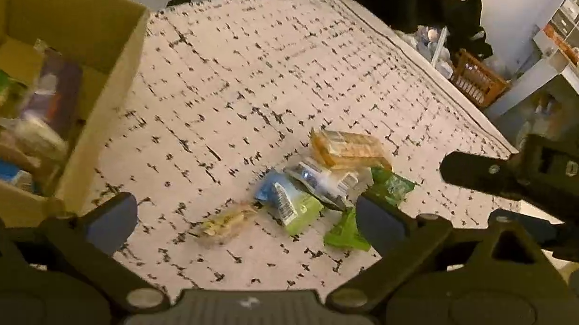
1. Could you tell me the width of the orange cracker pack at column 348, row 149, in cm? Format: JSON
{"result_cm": 4.0}
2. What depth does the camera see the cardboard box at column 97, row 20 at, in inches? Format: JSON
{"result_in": 11.5}
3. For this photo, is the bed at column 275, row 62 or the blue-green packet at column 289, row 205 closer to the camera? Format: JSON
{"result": "blue-green packet"}
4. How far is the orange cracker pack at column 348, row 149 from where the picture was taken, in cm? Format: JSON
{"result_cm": 32.4}
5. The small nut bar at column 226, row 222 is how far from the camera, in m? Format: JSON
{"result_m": 0.262}
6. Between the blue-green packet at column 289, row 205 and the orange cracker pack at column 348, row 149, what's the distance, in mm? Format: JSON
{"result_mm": 82}
